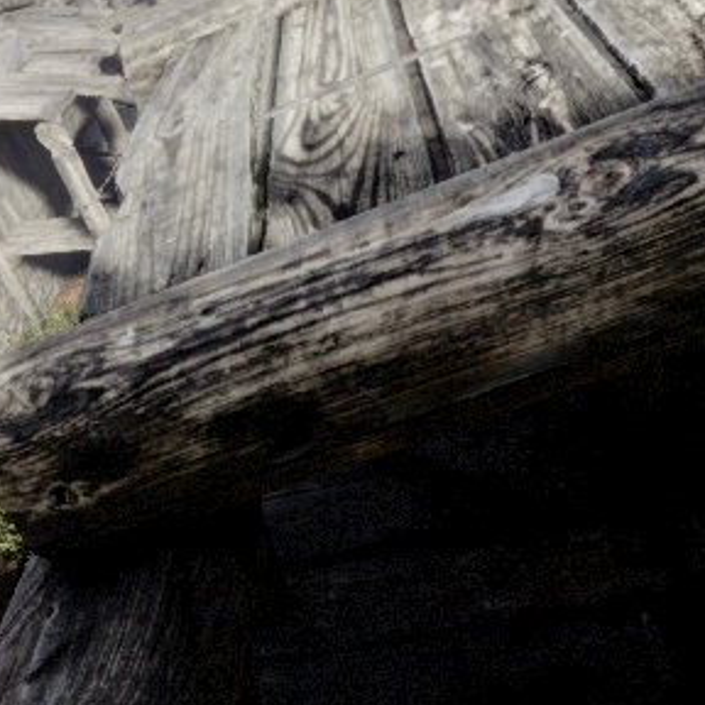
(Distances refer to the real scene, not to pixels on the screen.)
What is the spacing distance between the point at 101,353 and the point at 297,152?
87 centimetres

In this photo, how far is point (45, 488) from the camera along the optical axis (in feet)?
4.45

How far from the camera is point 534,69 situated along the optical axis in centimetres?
183

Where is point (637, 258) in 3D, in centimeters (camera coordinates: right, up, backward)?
(43, 14, -116)

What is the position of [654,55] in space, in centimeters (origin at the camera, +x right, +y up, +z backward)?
(65, 63, -166)

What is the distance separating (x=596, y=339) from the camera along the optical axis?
1.22m

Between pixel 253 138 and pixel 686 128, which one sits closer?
pixel 686 128

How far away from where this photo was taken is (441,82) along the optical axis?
1.98 m

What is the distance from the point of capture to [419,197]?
129 cm

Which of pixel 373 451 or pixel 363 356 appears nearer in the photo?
pixel 363 356

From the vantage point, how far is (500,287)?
1183 mm

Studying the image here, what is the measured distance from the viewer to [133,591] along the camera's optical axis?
57.3 inches

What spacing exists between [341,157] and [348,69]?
0.56 m

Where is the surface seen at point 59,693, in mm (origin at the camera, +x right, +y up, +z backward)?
(-481, -569, -1297)

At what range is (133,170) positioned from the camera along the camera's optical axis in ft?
7.24

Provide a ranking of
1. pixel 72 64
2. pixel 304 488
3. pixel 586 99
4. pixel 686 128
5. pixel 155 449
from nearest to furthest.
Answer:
1. pixel 686 128
2. pixel 155 449
3. pixel 586 99
4. pixel 304 488
5. pixel 72 64

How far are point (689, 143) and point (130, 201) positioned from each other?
4.52ft

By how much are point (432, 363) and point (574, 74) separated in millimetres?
879

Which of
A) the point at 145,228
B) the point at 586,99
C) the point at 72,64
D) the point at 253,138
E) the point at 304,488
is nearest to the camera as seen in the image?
the point at 586,99

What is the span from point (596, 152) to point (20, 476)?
1.08m

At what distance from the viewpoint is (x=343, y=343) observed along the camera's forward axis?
1.23 metres

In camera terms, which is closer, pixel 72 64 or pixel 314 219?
pixel 314 219

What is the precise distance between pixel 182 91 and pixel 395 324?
5.70 ft
